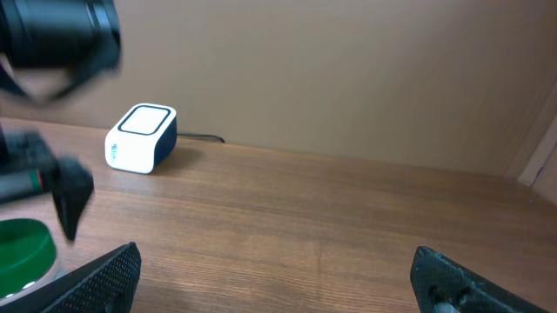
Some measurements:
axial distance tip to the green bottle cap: 9.3cm.
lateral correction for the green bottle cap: Left.
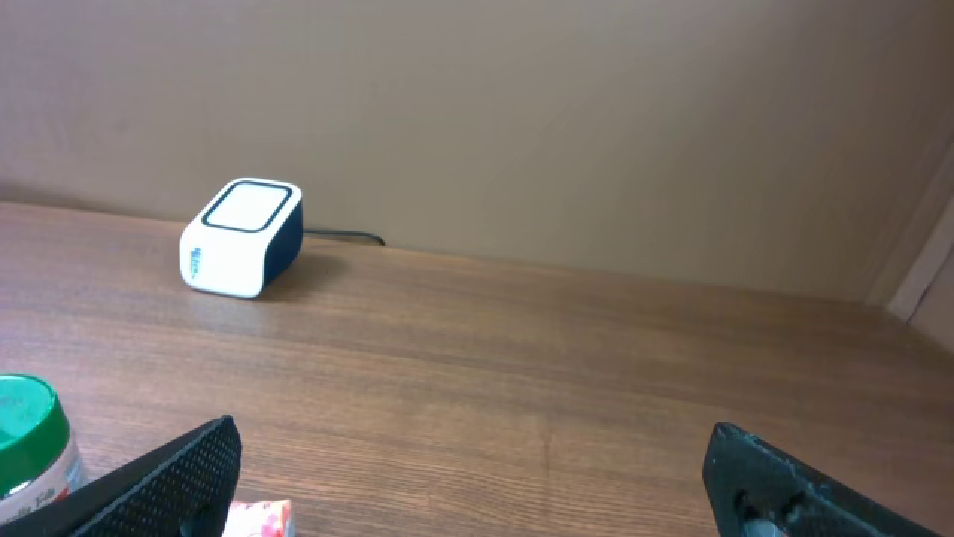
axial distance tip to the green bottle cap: 9.1cm.
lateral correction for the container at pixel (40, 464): Left.
